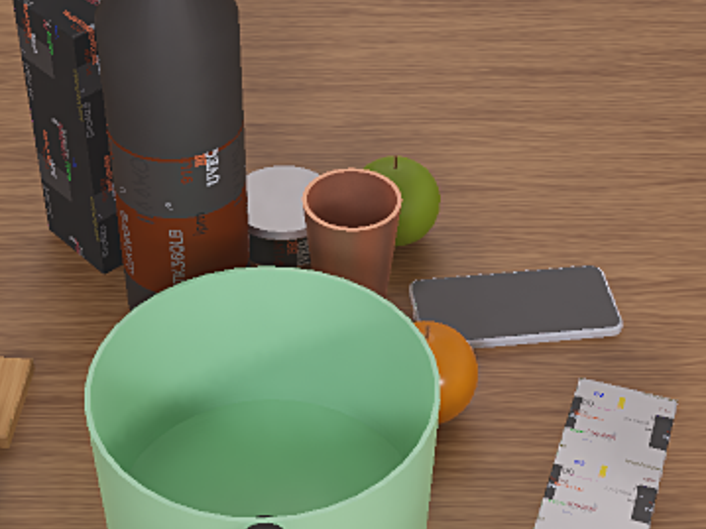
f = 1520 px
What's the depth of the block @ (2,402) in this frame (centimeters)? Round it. about 98cm
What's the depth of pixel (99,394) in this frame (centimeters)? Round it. about 88cm
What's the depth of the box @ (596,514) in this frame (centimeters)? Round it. about 83cm
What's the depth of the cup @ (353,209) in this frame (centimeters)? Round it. about 104cm
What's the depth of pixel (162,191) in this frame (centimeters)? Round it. about 96cm
